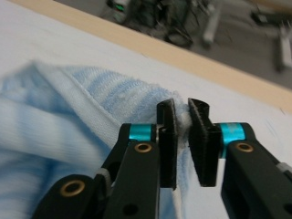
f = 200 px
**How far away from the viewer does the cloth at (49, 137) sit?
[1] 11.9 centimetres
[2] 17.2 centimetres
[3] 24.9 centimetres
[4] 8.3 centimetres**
2

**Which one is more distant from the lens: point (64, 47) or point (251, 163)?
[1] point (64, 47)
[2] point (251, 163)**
1

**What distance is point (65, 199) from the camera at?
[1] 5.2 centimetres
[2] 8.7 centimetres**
1

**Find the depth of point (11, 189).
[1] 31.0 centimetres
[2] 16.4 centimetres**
2

